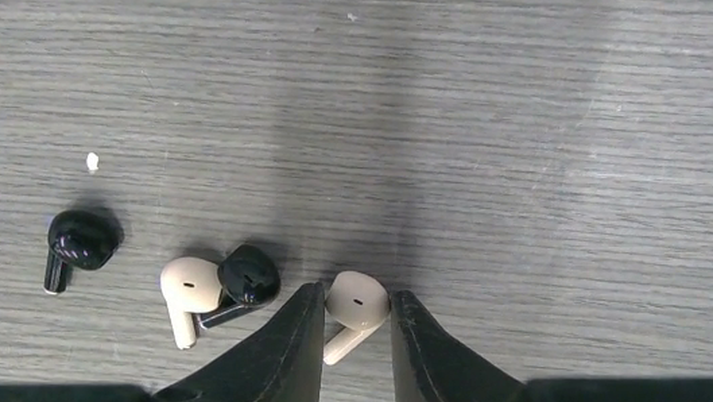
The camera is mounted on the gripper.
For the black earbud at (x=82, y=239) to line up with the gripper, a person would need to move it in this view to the right.
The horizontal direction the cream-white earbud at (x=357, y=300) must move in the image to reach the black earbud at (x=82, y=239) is left.
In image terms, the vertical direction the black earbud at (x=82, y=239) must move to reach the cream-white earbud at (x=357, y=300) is down.
